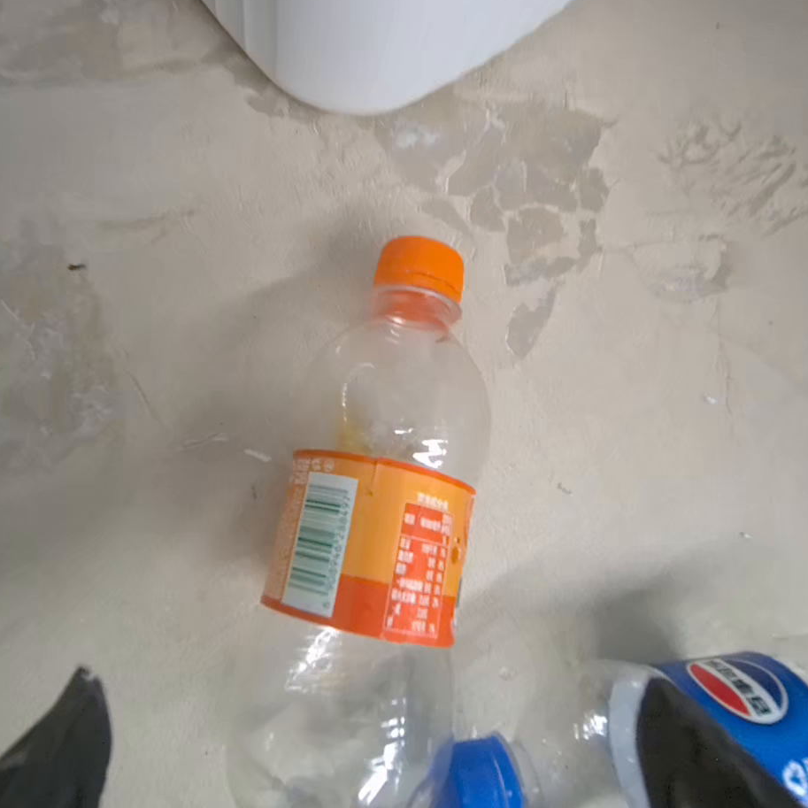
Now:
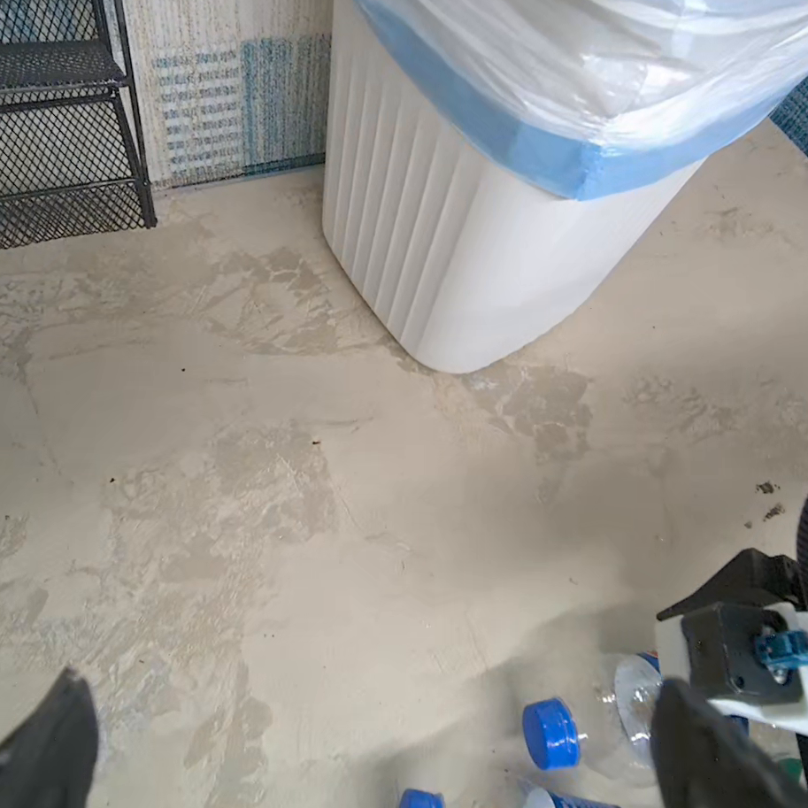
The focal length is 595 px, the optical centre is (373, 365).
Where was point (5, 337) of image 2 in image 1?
out of view
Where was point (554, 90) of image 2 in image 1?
out of view
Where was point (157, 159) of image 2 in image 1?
out of view
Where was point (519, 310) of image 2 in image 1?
out of view
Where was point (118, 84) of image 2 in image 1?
out of view
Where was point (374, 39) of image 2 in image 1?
out of view
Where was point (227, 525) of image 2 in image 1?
out of view
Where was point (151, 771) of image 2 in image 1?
out of view
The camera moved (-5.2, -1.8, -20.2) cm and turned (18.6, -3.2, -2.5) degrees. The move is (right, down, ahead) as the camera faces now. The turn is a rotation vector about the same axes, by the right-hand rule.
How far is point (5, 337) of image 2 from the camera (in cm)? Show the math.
Same point in image 1: out of view, so can't triangulate
Depth ≈ 41.6 cm
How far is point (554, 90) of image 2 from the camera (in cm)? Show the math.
Same point in image 1: out of view, so can't triangulate
Depth ≈ 23.9 cm
